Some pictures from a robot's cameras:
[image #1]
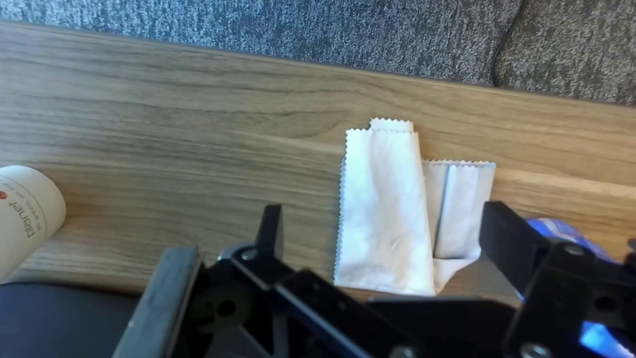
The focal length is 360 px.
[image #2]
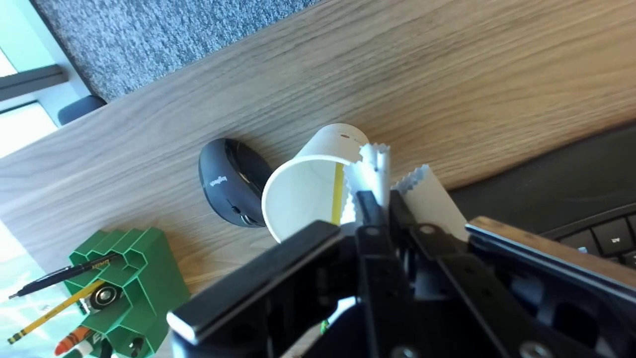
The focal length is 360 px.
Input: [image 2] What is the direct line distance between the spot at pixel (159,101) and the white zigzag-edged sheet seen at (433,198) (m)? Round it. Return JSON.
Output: {"answer_m": 0.31}
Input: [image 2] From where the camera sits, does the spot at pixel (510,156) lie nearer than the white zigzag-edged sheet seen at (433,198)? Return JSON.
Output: {"answer": false}
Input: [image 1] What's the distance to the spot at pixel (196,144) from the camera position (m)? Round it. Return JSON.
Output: {"answer_m": 0.25}
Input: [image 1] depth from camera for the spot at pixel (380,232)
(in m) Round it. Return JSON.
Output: {"answer_m": 0.25}
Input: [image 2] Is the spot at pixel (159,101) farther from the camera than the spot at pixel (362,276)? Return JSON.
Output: {"answer": true}
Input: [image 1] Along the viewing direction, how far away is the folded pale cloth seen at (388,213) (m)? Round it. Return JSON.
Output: {"answer_m": 0.25}
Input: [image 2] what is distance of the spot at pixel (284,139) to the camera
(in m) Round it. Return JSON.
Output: {"answer_m": 0.36}
